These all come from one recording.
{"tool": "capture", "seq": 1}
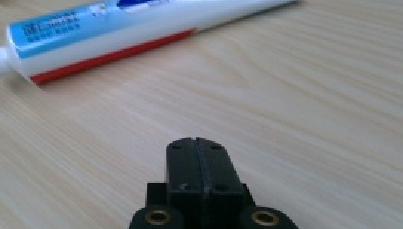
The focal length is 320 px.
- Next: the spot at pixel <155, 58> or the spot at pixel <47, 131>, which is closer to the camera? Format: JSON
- {"answer": "spot at pixel <47, 131>"}
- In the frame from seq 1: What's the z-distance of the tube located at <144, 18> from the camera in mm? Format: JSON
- {"answer_mm": 197}
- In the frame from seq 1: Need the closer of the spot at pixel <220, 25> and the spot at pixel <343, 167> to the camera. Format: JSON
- {"answer": "spot at pixel <343, 167>"}
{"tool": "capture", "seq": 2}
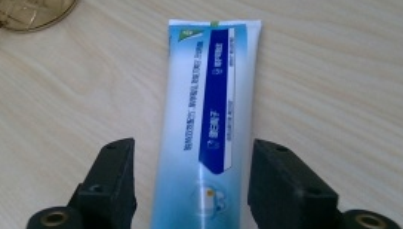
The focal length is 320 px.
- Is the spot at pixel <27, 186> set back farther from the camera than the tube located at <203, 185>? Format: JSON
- {"answer": true}
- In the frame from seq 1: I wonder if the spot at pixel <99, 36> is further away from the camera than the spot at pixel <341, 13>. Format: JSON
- {"answer": false}
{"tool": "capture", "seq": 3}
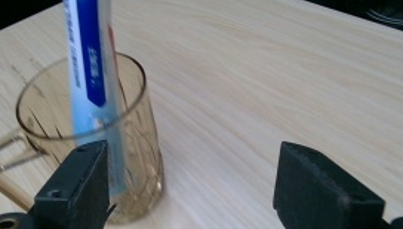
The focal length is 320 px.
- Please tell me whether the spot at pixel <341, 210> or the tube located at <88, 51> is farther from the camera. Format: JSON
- {"answer": "tube located at <88, 51>"}
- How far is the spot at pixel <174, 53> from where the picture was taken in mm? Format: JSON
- {"answer_mm": 381}
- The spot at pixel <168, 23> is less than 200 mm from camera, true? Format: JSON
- {"answer": false}
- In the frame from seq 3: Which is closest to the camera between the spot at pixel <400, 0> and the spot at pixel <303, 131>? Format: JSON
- {"answer": "spot at pixel <303, 131>"}
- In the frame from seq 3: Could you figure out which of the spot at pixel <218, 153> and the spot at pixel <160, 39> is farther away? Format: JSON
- {"answer": "spot at pixel <160, 39>"}
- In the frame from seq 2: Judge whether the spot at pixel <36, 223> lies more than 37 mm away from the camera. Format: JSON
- {"answer": true}
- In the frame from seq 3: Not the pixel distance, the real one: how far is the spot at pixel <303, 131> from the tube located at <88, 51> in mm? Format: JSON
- {"answer_mm": 192}
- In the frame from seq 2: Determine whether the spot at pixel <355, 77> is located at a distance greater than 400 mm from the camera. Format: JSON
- {"answer": false}
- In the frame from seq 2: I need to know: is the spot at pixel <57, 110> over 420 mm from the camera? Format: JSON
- {"answer": false}
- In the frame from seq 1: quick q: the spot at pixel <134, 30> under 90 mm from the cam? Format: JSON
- {"answer": false}
